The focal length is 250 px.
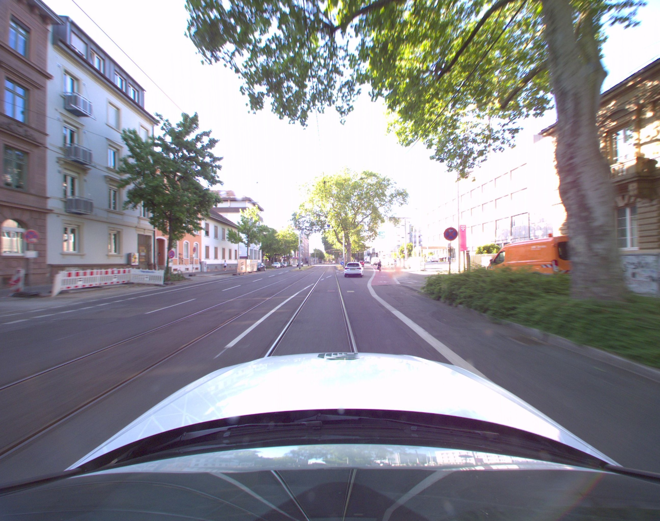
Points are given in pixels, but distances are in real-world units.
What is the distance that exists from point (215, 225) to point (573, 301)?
134ft

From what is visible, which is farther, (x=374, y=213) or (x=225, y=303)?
(x=374, y=213)

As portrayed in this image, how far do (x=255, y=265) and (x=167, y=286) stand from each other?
21774mm

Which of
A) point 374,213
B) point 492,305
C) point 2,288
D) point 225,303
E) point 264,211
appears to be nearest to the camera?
point 492,305

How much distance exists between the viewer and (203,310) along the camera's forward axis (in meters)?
7.87

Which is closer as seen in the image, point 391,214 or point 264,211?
point 391,214

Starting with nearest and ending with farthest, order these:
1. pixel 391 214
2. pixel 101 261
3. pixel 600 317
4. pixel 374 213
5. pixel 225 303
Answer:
pixel 600 317
pixel 225 303
pixel 101 261
pixel 374 213
pixel 391 214

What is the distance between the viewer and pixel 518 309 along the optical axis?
5680 mm

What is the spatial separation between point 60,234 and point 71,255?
1.48 m

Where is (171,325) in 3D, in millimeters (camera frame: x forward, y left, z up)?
(6032, 3992, -1610)

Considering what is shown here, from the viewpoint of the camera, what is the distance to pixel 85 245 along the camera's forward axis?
17.5 meters

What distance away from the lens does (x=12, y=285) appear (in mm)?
11226

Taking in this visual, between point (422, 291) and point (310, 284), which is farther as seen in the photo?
point (310, 284)

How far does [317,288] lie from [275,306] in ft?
18.3

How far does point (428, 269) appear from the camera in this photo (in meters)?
36.3

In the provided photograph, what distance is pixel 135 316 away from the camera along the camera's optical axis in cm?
725

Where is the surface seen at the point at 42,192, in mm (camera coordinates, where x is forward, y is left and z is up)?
(14805, 17534, 3935)

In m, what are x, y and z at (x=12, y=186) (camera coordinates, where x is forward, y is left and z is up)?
(13.63, 17.75, 3.98)

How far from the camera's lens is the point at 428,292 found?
1110cm

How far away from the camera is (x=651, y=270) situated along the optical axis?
349 inches

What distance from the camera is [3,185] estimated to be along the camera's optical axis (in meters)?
13.0

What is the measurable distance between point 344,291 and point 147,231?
21.8 metres

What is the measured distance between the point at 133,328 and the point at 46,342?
1375mm
